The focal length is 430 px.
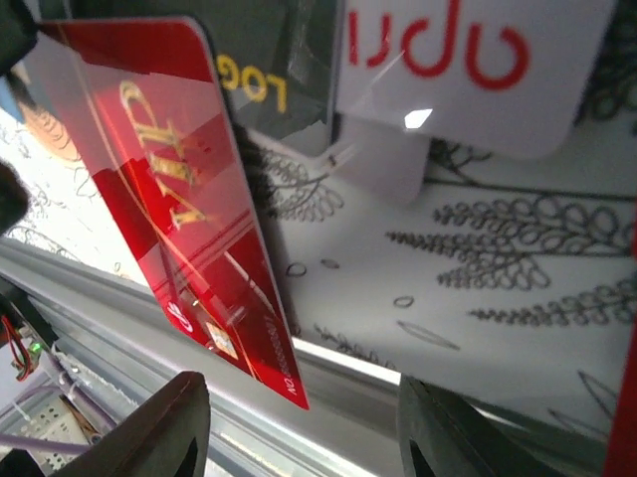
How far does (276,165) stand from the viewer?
5.8cm

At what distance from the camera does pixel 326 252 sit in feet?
0.208

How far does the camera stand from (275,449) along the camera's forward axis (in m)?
0.130

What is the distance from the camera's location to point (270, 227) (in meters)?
0.068

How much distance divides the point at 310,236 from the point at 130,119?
36 mm

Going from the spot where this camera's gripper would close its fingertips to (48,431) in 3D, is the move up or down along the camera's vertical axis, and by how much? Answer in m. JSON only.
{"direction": "down", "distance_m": 0.300}

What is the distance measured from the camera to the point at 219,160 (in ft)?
0.204

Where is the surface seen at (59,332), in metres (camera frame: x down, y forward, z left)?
(0.067, 0.295, 0.185)

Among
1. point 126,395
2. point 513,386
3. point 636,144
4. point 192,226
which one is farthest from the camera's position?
point 126,395

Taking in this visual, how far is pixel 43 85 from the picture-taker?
0.083 meters

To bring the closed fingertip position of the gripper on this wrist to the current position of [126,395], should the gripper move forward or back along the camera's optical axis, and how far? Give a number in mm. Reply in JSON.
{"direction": "forward", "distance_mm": 145}

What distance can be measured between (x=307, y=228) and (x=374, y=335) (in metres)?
0.021

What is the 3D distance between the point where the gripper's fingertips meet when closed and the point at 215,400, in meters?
0.055

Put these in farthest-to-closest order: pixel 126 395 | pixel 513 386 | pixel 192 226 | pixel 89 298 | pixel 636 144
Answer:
pixel 126 395, pixel 89 298, pixel 192 226, pixel 513 386, pixel 636 144

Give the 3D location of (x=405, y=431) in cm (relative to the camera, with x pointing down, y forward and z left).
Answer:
(3.8, 8.5, -1.7)

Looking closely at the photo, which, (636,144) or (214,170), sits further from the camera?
(214,170)

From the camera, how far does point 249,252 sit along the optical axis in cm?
7.3

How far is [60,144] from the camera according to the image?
10.3 cm

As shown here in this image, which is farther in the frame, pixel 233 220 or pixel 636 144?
pixel 233 220

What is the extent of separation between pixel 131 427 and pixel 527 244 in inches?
2.45

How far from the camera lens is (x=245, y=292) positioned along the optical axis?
3.25 inches

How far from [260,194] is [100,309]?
168mm

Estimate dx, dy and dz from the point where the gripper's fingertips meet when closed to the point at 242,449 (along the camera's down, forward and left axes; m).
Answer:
(0.045, 0.063, 0.027)

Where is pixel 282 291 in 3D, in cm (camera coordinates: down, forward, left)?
(1.0, 7.9, 0.7)

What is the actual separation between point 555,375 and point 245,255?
0.049m

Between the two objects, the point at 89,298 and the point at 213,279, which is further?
the point at 89,298
